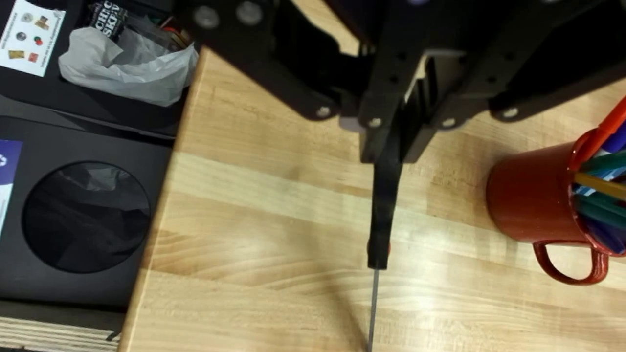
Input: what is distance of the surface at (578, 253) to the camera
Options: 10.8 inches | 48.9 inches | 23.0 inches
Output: 10.8 inches
